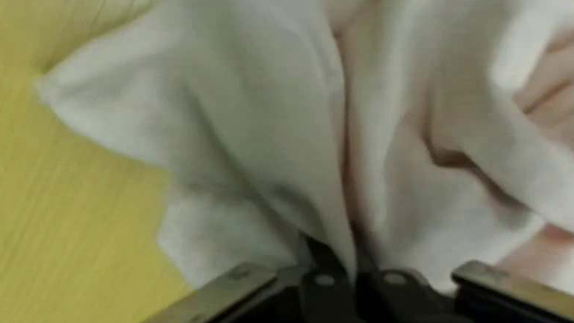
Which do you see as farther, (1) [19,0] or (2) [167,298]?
(2) [167,298]

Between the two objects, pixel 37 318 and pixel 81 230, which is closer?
pixel 81 230

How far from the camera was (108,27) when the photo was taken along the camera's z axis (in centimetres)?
27.0

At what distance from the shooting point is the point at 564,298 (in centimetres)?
12.4

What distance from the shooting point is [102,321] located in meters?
0.340

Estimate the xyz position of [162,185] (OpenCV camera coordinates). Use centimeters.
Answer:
(-7.2, 1.4, 30.6)

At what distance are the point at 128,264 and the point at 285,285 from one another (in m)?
0.222

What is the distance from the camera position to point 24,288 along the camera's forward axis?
326mm

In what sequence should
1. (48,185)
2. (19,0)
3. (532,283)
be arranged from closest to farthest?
1. (532,283)
2. (19,0)
3. (48,185)

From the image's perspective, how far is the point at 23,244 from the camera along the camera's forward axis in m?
0.314

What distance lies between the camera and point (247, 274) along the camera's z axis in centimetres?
12.6

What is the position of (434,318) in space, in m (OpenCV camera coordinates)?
(0.029, 0.031, 0.106)

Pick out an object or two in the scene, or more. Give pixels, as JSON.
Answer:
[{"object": "cloth", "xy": [261, 76]}]

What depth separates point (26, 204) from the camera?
1.000 ft

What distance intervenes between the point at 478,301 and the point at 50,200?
257mm

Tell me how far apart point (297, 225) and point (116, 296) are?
0.220 meters

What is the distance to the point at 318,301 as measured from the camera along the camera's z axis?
11.6cm

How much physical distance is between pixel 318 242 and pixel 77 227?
209mm
